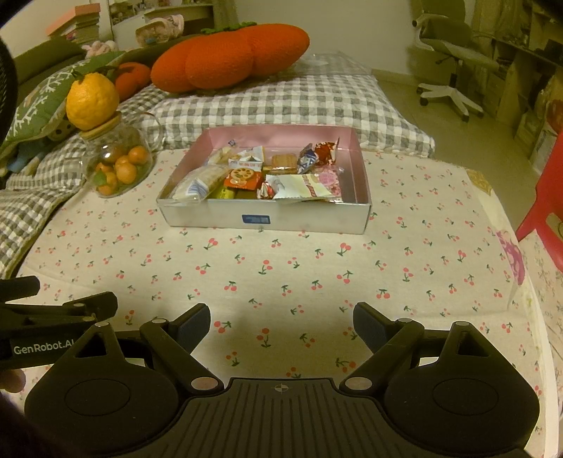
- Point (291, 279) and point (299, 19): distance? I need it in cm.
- Around 222.5 cm.
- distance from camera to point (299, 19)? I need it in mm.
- Somewhere near 1534 mm.
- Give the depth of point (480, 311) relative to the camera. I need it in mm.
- Maybe 218 mm.
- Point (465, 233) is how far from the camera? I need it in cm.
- The camera is 28.9 cm from point (465, 233).
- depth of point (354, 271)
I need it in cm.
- It's roughly 26.6 cm from the lens.
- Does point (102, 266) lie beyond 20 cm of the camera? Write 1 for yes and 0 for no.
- 1
